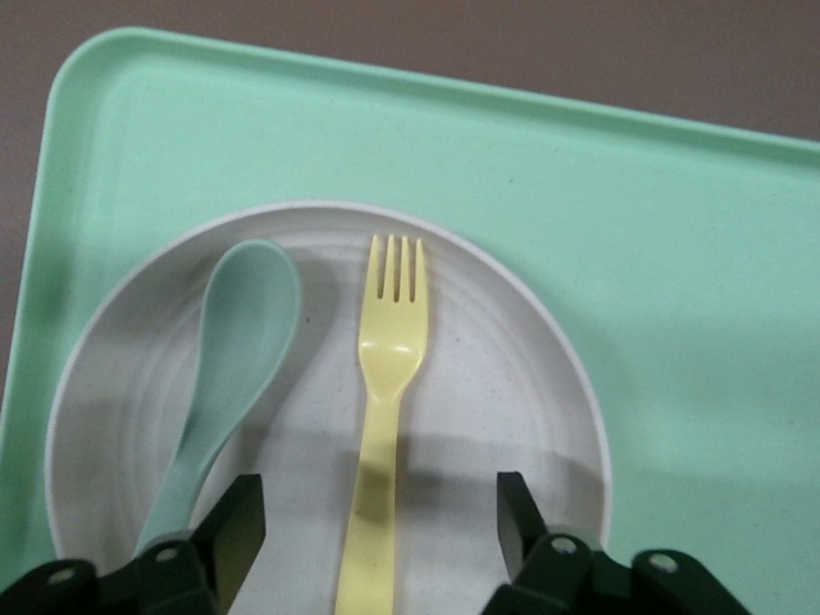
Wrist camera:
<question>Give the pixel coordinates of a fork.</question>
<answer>column 381, row 449</answer>
